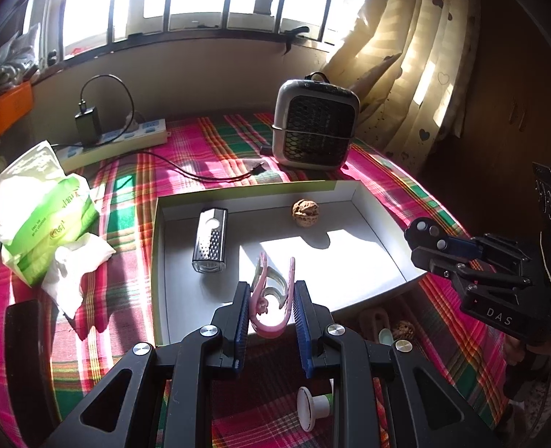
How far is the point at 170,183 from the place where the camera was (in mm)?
268

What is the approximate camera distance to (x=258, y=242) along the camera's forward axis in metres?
0.219

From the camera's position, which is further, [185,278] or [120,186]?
[120,186]

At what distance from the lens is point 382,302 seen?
180 millimetres

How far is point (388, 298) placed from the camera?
7.07 inches

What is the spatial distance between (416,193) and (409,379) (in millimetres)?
392

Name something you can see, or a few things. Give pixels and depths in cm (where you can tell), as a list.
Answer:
- walnut (304, 213): 22.8 cm
- shallow white box (158, 274): 15.6 cm
- small fan heater (314, 128): 28.2 cm
- pink clip (271, 303)
- power strip (125, 139): 30.5 cm
- small metal grater (211, 241): 18.4 cm

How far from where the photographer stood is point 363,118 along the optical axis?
571 mm

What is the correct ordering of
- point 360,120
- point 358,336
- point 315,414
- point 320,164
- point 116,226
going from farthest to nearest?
point 360,120 → point 320,164 → point 116,226 → point 315,414 → point 358,336

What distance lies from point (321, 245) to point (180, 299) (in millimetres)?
146

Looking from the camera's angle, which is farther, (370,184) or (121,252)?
(370,184)

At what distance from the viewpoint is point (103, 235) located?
19.3 centimetres

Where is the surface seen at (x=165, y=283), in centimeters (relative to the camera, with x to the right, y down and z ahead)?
(-9.4, 5.0, 16.9)

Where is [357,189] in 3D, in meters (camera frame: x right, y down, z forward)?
(0.106, -0.045, 0.275)

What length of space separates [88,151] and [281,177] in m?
0.341

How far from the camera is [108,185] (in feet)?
0.828

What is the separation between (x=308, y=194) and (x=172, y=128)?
1.100ft

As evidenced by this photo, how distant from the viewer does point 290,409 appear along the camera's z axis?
0.118m
